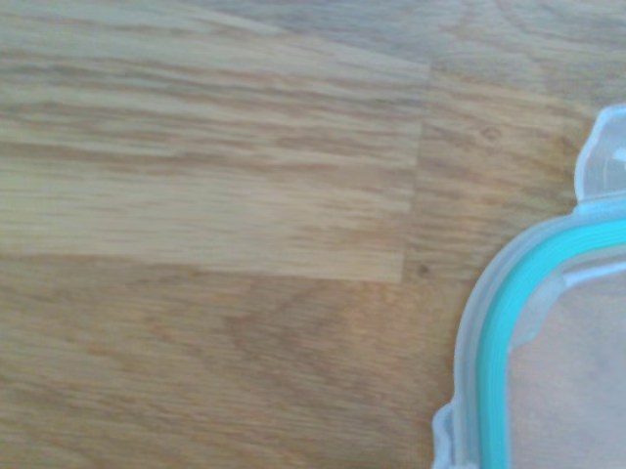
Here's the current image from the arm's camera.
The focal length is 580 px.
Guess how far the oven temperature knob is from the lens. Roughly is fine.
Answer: No oven temperature knob in view, so I can't say.
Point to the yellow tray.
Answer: I don't see any yellow tray in this image.
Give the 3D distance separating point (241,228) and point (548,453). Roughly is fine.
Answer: 11 cm
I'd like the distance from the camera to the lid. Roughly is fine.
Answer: 16 cm
